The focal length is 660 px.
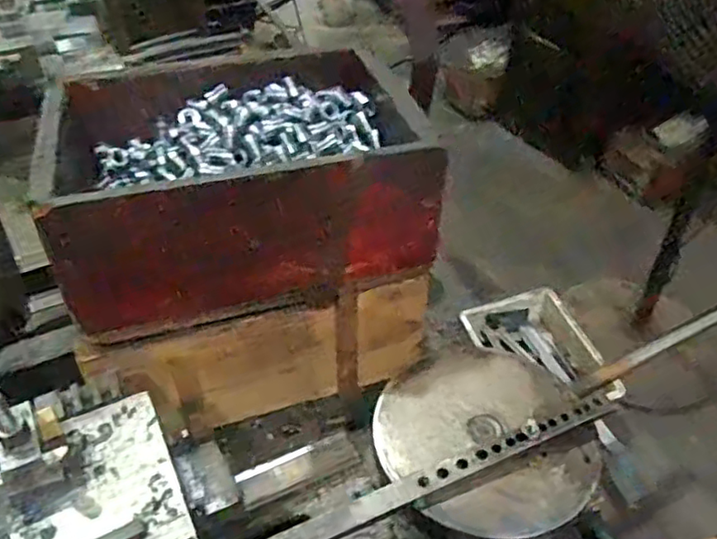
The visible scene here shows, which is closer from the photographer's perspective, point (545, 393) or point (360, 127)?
point (545, 393)

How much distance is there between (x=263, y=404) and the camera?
71.5 cm

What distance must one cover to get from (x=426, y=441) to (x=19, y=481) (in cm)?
30.9

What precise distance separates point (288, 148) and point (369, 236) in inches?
5.13

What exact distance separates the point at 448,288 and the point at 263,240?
14.40 inches

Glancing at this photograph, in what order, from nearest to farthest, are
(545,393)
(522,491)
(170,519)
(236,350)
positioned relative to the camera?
(170,519) → (522,491) → (545,393) → (236,350)

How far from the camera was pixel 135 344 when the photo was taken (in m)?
0.62

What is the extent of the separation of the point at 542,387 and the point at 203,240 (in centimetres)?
33.1

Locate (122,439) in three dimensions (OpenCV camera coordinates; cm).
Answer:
(-17.9, 12.9, 49.7)

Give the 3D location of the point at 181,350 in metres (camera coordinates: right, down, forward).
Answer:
(-0.174, 0.080, 0.645)

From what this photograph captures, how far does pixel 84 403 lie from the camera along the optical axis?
554 mm

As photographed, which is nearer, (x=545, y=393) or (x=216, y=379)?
(x=545, y=393)

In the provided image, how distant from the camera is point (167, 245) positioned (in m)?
0.58

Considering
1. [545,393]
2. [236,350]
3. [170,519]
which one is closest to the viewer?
[170,519]

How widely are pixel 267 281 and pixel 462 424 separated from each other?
8.90 inches

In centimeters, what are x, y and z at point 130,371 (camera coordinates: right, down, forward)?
(-21.8, 9.7, 62.6)

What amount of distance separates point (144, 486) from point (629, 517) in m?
0.46

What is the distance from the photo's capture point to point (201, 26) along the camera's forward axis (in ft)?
4.15

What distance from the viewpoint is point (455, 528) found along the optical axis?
1.663ft

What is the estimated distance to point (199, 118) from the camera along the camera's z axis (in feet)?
2.31

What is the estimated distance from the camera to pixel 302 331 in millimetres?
681

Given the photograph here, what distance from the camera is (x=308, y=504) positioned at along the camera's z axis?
56.2 centimetres
